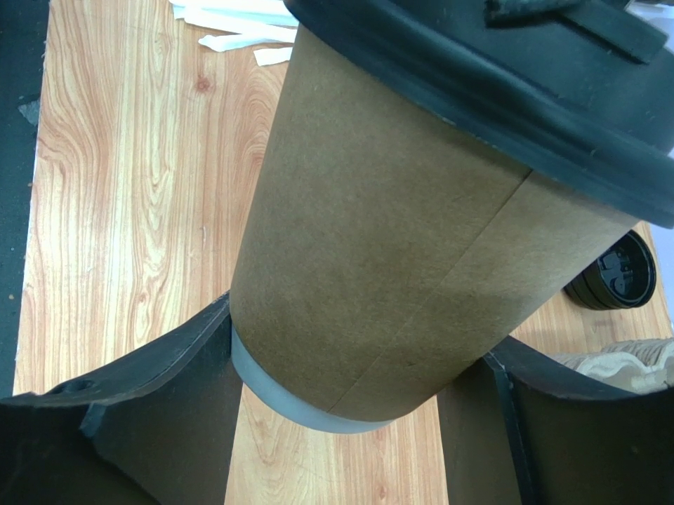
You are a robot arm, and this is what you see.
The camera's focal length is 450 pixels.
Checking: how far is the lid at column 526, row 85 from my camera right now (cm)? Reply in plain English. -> In camera coordinates, the lid at column 526, row 85 has a depth of 5.6 centimetres.
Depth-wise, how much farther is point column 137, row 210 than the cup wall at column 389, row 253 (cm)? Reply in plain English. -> In this image, point column 137, row 210 is behind the cup wall at column 389, row 253 by roughly 26.5 centimetres.
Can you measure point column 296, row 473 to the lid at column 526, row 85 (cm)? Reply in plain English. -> The Euclidean distance from point column 296, row 473 to the lid at column 526, row 85 measures 35.2 centimetres.
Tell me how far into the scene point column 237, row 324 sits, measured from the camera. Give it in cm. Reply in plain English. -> The distance from the camera to point column 237, row 324 comes out to 11.4 centimetres.
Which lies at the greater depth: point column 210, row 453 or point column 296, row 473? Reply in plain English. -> Between point column 210, row 453 and point column 296, row 473, the more distant from the lens is point column 296, row 473.
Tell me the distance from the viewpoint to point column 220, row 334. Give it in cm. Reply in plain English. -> From the lens, point column 220, row 334 is about 11.5 centimetres away.
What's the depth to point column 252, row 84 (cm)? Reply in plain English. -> In camera coordinates, point column 252, row 84 has a depth of 40.5 centimetres.
